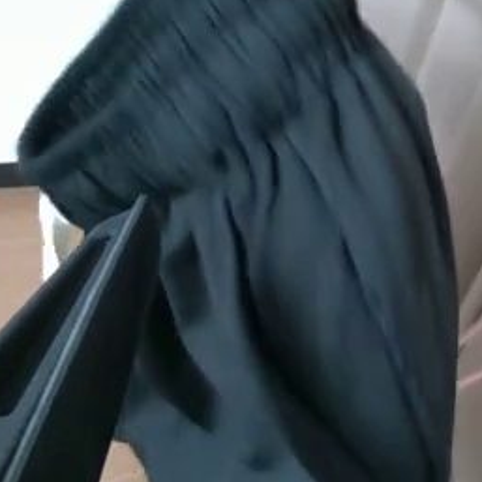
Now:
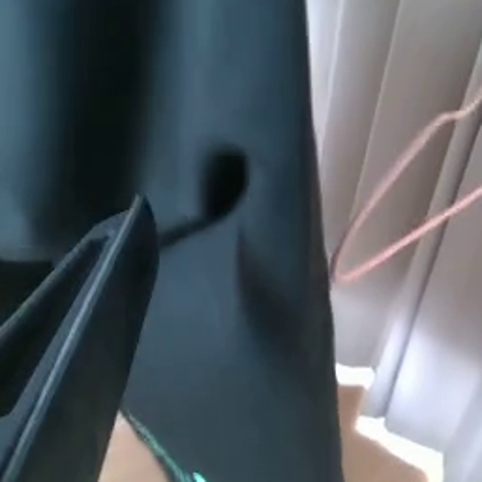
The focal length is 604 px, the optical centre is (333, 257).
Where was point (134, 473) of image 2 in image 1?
out of view
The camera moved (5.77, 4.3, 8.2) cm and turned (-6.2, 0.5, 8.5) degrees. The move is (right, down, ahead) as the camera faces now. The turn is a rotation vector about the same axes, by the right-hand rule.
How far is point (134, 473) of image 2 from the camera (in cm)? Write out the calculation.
Match in image 1: out of view, so can't triangulate
Depth ~ 122.6 cm
